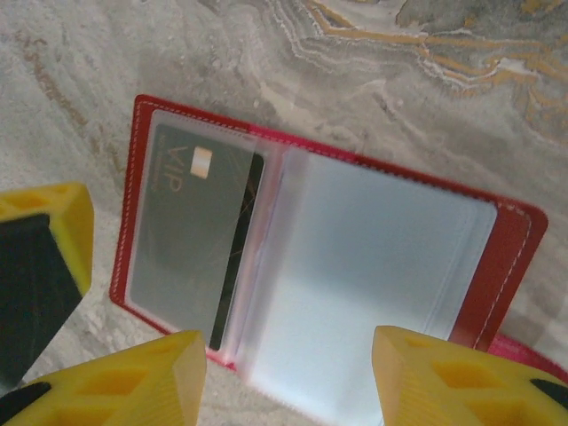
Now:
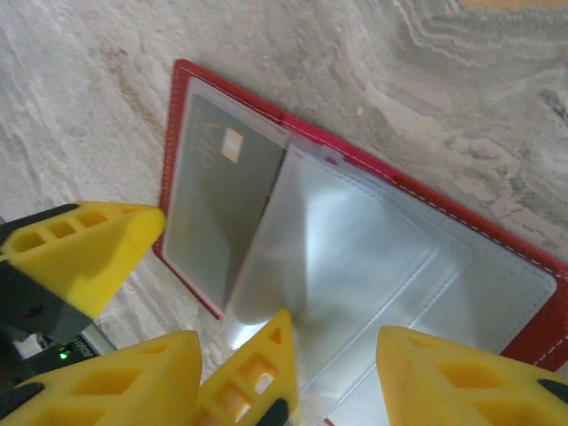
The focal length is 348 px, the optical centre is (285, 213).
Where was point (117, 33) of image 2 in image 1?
[37, 22]
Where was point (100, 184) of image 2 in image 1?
[0, 172]
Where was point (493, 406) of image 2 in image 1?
on the gripper
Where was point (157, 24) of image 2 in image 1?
[82, 20]
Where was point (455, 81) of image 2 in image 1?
[322, 84]
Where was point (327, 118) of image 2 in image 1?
[230, 109]
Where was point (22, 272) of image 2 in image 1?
out of view
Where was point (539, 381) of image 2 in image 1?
on the gripper
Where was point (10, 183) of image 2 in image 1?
out of view
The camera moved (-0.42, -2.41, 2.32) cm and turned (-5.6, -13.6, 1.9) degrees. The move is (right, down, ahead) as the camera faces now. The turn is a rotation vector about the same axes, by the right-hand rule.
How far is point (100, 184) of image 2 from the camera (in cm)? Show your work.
Match in image 1: (0, 172)
Lens distortion: small
Without the rotation = (0, 172) rotated by (5.6, 13.6, -1.9) degrees = (113, 152)
Disparity in y = 152 − 184 = -32 px
Pixels from centre = 152 − 213 = -61 px
Depth = (focal length × move down − pixels from centre × move ahead) / disparity = (348 × (-2.41) − (-61) × 2.32) / (-32) = (-838.68 − (-141.52)) / (-32) = -697.16 / (-32) = 21.8 cm
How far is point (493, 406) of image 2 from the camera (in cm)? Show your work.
Match in image 1: it moves with the camera, so can't triangulate
Estimated depth ≈ 5.9 cm
